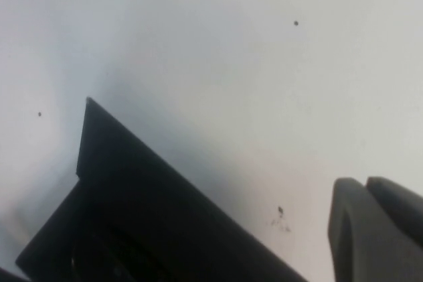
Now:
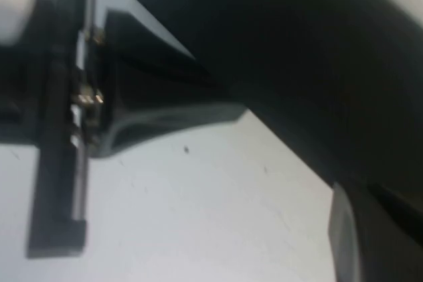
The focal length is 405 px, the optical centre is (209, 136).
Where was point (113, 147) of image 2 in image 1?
moved
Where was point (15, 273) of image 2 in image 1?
out of view
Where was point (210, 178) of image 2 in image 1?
out of view
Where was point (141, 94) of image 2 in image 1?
moved
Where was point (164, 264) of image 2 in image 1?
out of view
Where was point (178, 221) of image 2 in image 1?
out of view
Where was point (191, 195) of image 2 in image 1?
out of view
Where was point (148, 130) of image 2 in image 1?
moved
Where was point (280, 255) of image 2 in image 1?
out of view
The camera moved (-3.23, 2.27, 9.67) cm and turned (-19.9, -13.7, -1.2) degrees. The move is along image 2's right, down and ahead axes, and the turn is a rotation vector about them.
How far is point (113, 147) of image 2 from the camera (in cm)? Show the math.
Same point in image 1: it moved, so can't triangulate
Depth ≈ 17.4 cm
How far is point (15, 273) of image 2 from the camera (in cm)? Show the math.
Same point in image 1: out of view, so can't triangulate
Depth ≈ 32.6 cm
